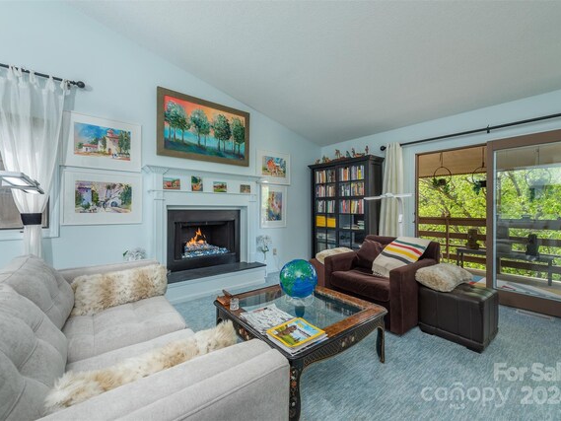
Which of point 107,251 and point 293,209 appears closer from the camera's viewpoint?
point 107,251

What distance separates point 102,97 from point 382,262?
360cm

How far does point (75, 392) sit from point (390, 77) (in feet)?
11.4

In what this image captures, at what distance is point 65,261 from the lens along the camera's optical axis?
8.90 ft

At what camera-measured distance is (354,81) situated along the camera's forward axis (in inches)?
120

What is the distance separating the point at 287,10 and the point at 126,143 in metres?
2.26

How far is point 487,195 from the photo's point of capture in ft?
10.3

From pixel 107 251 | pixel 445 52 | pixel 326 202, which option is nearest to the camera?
pixel 445 52

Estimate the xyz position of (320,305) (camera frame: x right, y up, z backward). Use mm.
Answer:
(310, -726, -1980)

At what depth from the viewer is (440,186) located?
5.04m

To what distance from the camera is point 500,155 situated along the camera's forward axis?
122 inches

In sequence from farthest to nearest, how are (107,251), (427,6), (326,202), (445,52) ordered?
(326,202), (107,251), (445,52), (427,6)

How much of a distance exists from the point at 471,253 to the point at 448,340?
2897 mm

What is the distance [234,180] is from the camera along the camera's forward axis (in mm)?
3886

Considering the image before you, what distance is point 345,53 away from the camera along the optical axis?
2.65 metres

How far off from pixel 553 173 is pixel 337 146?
294 cm

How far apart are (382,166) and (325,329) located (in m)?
3.38

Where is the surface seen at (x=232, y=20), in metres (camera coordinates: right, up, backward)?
(-0.47, 1.83, -2.49)

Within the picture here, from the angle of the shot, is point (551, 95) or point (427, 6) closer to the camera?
point (427, 6)

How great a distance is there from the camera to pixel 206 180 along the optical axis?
11.9 feet

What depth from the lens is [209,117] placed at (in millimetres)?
3657

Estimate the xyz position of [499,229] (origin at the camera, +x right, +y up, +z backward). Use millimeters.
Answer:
(2638, -226, -3114)

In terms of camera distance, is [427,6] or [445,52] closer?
[427,6]
